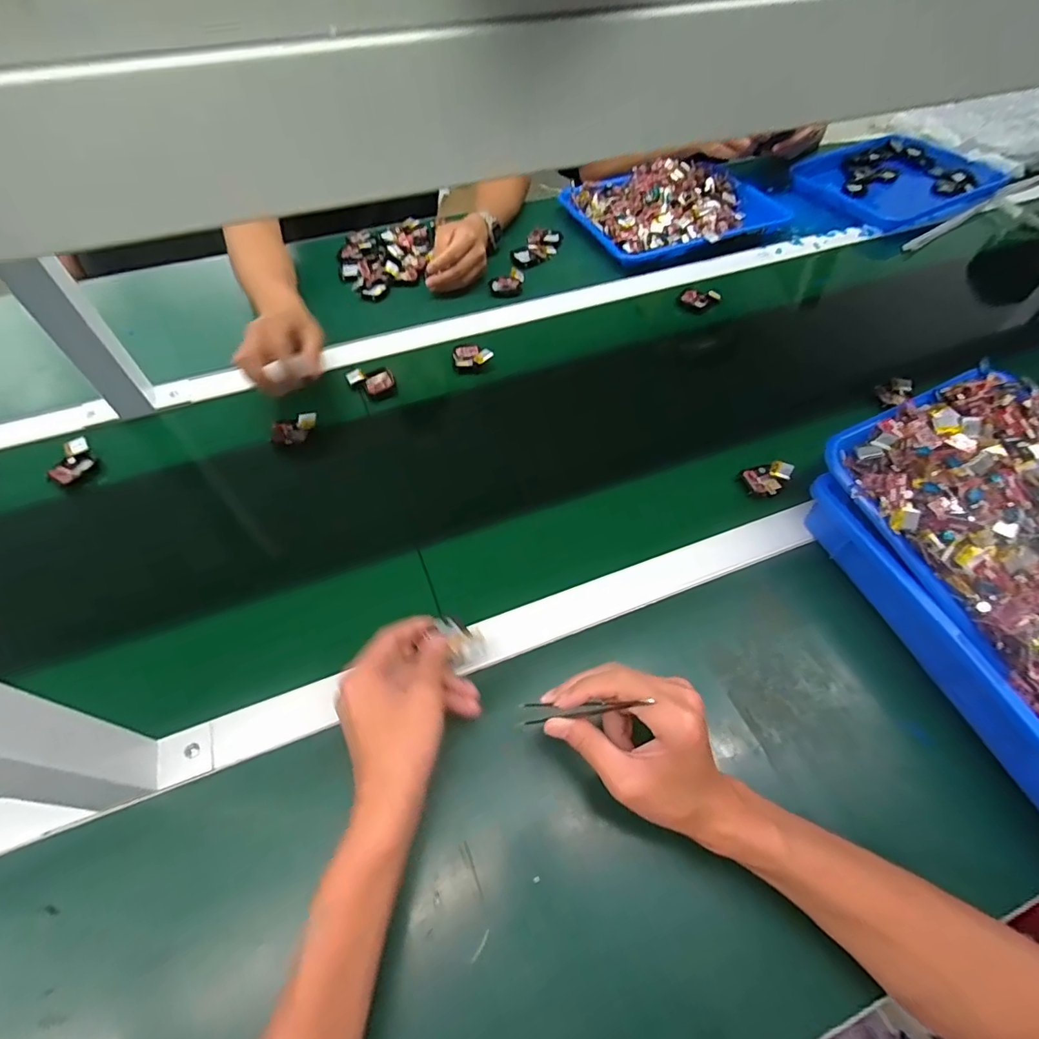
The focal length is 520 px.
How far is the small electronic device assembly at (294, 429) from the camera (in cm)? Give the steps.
Edge pixels: (271, 438), (316, 424)
Actual size ≈ 5.6 cm
Apparent size = sqrt((316 - 271)^2 + (438 - 424)^2) = 47 px
Depth = focal length * actual size / apparent size = 520 * 5.6 / 47 = 62.0 cm
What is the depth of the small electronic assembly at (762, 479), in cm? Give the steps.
Edge pixels: (740, 482), (794, 467)
Actual size ≈ 6.1 cm
Apparent size = sqrt((794 - 740)^2 + (482 - 467)^2) = 56 px
Depth = focal length * actual size / apparent size = 520 * 6.1 / 56 = 56.6 cm
